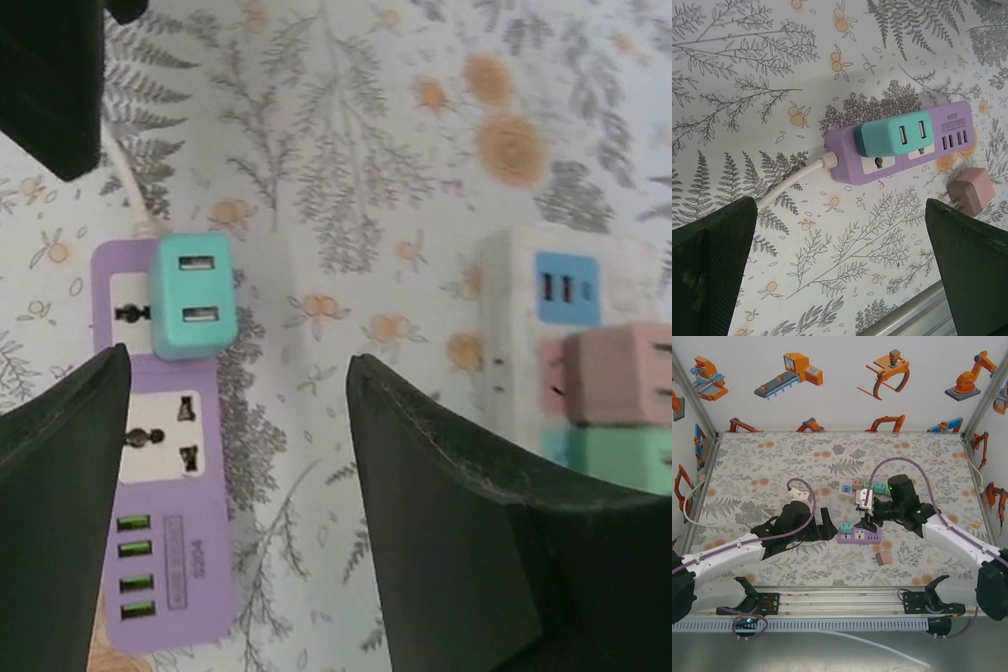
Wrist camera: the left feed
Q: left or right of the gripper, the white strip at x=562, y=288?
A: right
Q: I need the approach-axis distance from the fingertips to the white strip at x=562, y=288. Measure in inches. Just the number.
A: 4.3
